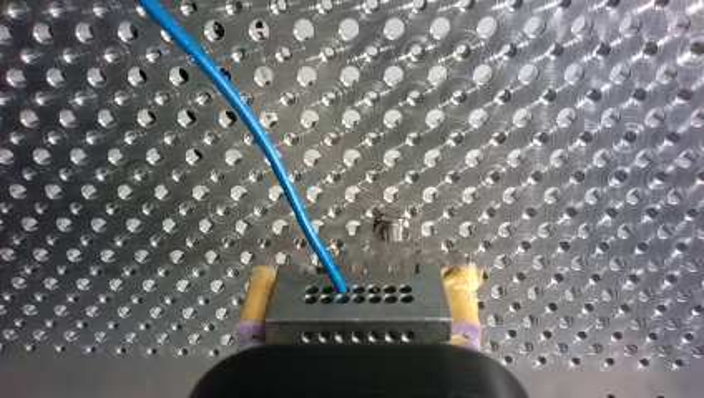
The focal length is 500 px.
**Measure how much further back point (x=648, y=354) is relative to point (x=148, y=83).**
~6.4 cm.

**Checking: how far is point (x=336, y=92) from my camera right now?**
~25.6 cm.

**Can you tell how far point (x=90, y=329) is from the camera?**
~33.5 cm.

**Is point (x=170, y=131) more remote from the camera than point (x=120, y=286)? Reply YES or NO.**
NO.

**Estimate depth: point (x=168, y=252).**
~30.6 cm.

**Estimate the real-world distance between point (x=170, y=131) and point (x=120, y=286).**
~11.4 cm.

